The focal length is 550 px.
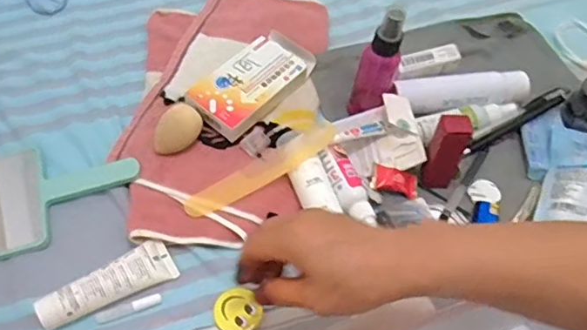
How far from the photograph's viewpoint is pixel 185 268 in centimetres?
50.5

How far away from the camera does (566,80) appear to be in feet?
2.185

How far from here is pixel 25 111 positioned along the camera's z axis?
1.970ft

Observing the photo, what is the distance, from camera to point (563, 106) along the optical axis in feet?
2.016

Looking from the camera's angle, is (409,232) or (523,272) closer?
(523,272)

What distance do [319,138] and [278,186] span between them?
69mm

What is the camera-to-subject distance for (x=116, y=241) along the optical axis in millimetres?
516

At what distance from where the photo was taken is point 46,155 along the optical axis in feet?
1.865

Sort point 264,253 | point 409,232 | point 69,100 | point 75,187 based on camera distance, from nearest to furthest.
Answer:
point 409,232
point 264,253
point 75,187
point 69,100

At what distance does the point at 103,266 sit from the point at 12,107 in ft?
0.800

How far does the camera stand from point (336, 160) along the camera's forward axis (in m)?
0.550

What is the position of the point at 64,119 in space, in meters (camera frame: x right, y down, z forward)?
(-0.254, -0.050, 0.600)

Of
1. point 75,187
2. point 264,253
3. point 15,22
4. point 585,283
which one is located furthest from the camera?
point 15,22

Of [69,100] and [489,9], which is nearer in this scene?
[69,100]

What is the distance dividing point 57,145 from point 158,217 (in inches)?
5.92

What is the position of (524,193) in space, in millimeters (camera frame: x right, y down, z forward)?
(229, 29, 558)

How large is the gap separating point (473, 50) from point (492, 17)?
0.055 metres

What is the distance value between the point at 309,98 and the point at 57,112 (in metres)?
0.282

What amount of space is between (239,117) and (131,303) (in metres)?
0.209

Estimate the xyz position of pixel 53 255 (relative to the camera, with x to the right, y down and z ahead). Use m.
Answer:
(-0.227, 0.086, 0.506)

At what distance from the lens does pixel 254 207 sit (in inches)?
20.48

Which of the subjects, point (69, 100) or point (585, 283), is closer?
point (585, 283)

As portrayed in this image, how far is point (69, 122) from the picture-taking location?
0.598 m
